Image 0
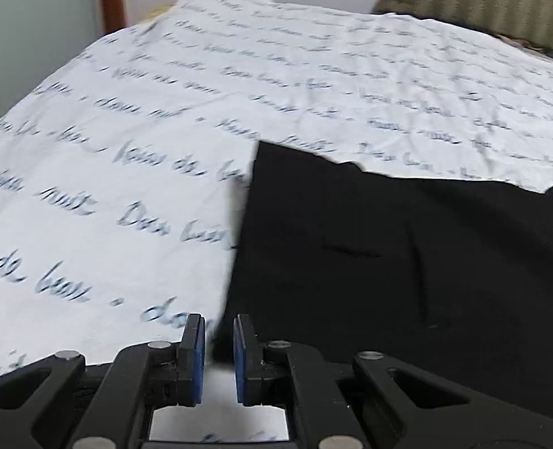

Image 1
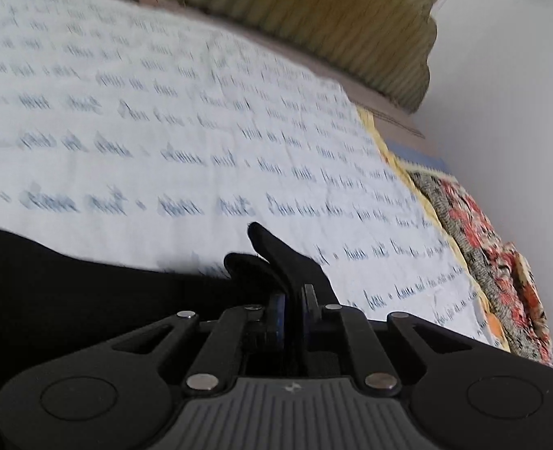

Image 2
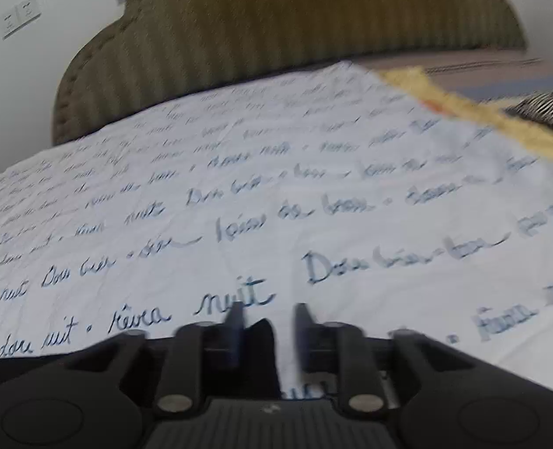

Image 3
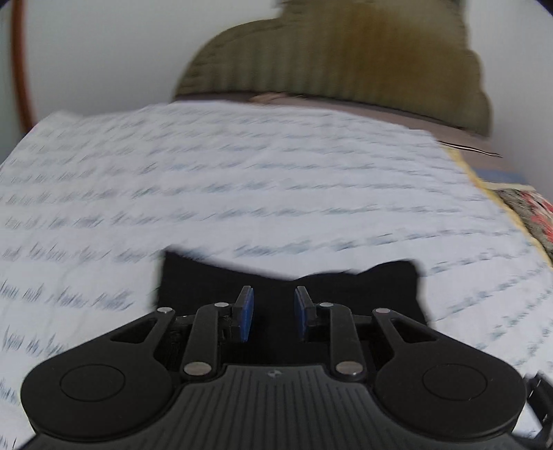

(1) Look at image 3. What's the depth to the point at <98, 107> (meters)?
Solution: Approximately 0.826 m.
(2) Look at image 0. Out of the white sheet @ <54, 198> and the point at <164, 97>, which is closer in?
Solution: The white sheet @ <54, 198>, I think.
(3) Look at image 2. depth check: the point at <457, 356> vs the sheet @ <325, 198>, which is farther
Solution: The more distant is the sheet @ <325, 198>.
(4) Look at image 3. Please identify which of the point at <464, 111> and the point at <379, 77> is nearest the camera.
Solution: I'd say the point at <379, 77>.
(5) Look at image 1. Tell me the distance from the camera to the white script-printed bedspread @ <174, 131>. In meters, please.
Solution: Somewhere near 0.318 m.
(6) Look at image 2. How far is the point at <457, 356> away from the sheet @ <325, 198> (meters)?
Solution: Looks like 0.168 m.
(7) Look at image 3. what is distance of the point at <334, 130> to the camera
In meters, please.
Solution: The camera is 0.603 m from the point at <334, 130>.
